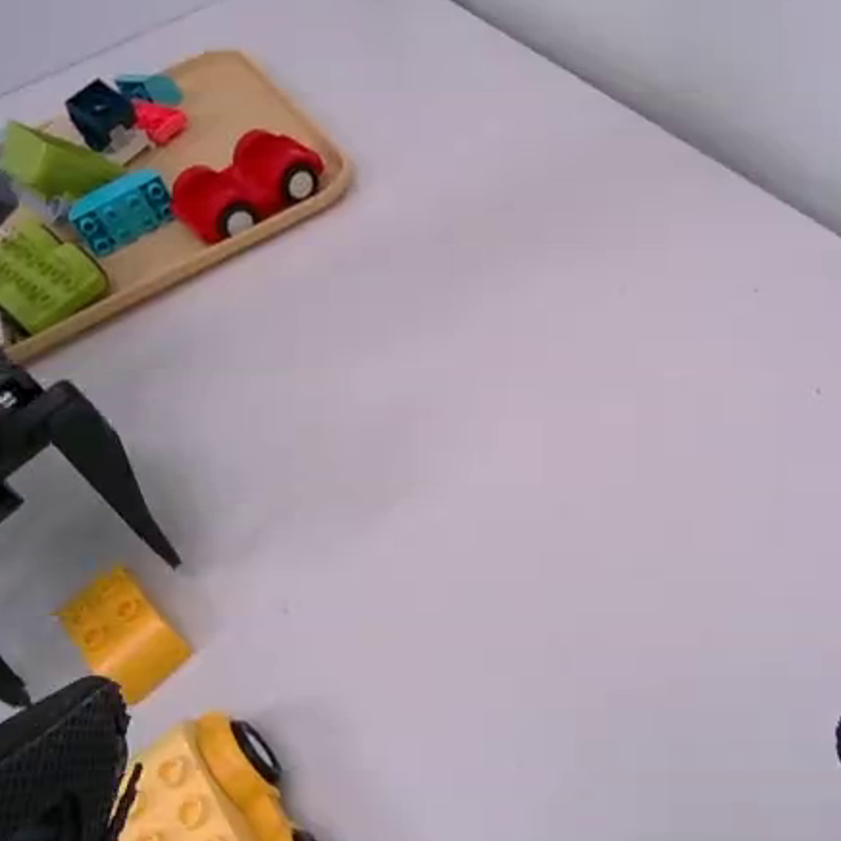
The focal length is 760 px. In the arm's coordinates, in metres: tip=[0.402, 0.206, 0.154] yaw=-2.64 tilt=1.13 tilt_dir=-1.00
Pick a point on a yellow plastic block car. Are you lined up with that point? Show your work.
Yellow plastic block car: pixel (208, 830)
Going straight down, the gripper lands: below the image
Gap right in the image ≈ -0.116 m
Gap up in the image ≈ 0.019 m
Image right, in the arm's axes = (cos(yaw), sin(yaw)) = (cos(-2.64), sin(-2.64)) = (-0.877, -0.481)
Image up, in the arm's axes = (-sin(yaw), cos(yaw)) = (0.481, -0.877)
Move = gap right × image right + gap up × image up = -0.116 × (-0.877, -0.481) + 0.019 × (0.481, -0.877) = (0.111, 0.039) m
Goal = tip + move = (0.402, 0.206) + (0.111, 0.039) = (0.513, 0.245) m
Length of the move = √(0.111² + 0.039²) = 0.118 m
Lined up (within 0.02 m)? 0.118 ≥ 0.02, so no
